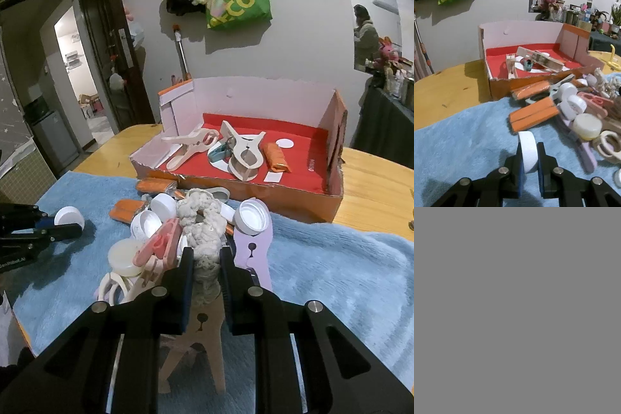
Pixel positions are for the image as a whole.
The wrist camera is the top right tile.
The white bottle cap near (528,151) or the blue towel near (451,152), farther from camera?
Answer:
the blue towel
